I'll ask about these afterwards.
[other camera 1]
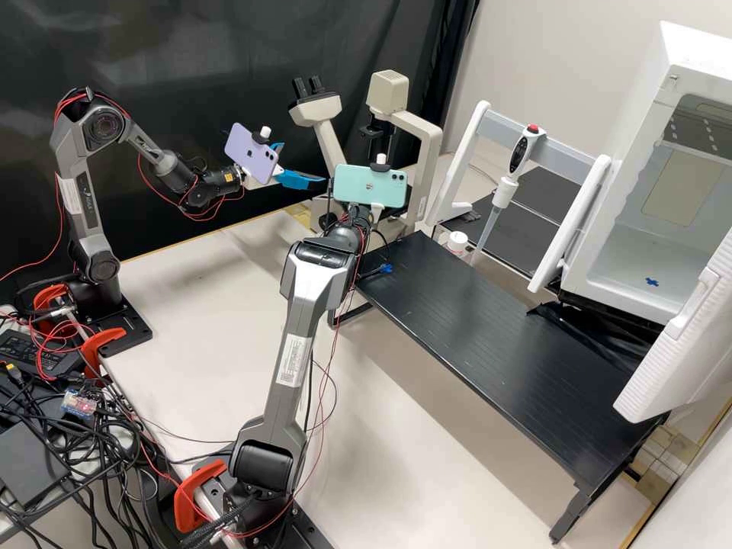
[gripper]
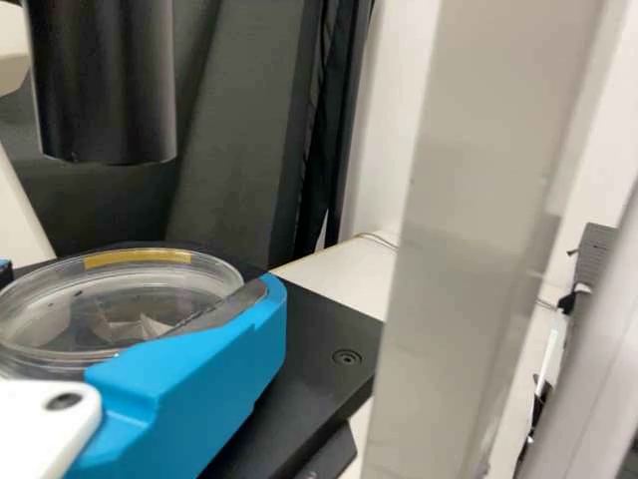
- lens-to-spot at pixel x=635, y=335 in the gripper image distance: 0.124 m
